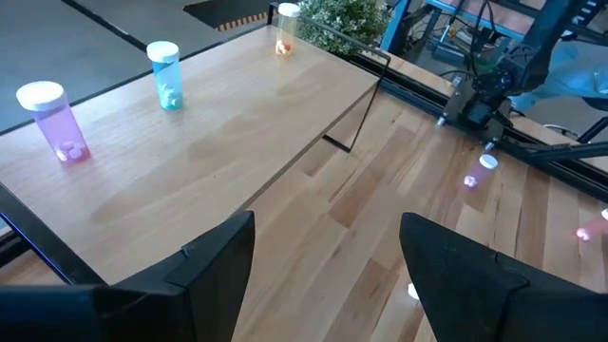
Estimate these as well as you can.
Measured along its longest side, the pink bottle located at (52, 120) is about sixty-five millimetres.
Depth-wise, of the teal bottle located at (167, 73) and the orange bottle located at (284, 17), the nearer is the teal bottle.
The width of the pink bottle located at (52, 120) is twenty-six millimetres.
